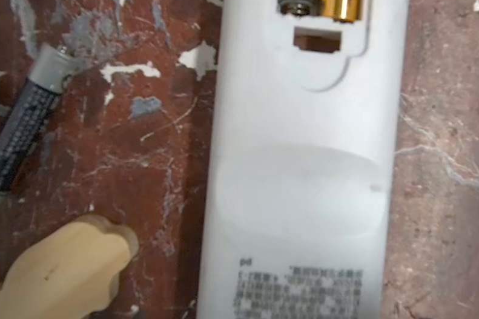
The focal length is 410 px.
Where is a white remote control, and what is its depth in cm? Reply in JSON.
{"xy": [304, 189], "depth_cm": 10.2}
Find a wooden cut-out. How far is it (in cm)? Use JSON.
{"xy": [34, 309], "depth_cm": 10.9}
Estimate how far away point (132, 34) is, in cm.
11.7
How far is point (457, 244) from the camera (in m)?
0.126
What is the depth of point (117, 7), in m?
0.117
